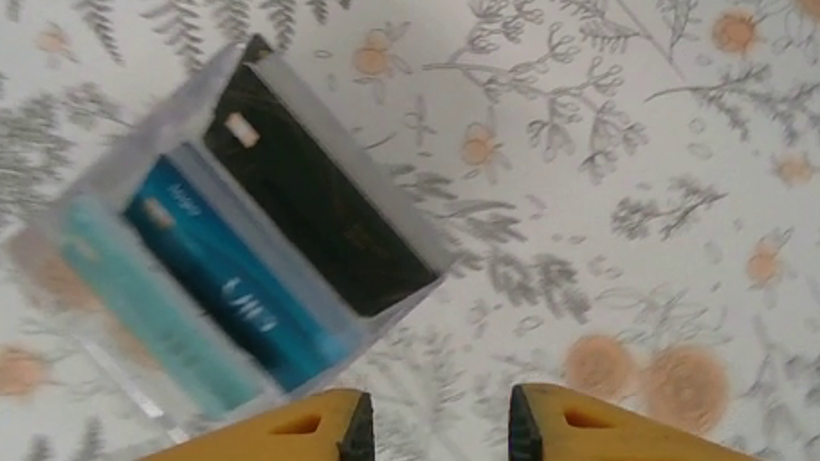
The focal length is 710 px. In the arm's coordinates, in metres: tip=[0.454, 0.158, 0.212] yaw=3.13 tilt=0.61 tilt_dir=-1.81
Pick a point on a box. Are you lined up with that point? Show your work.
Box: at (229, 256)
Where the gripper would land, going straight down: (375, 328)
Error right in the picture ≈ -0.047 m
Error up in the picture ≈ 0.023 m
Picture right, in the arm's axes = (cos(yaw), sin(yaw)) = (cos(3.13), sin(3.13)) = (-1.000, 0.012)
Picture up, in the arm's axes = (-sin(yaw), cos(yaw)) = (-0.012, -1.000)
Move = error right × picture right + error up × picture up = -0.047 × (-1.000, 0.012) + 0.023 × (-0.012, -1.000) = (0.047, -0.024) m
Target = tip + move = (0.454, 0.158) + (0.047, -0.024) = (0.501, 0.134) m
Distance to move = √(0.047² + (-0.024)²) = 0.053 m
Lined up (within 0.02 m)? 0.053 ≥ 0.02, so no
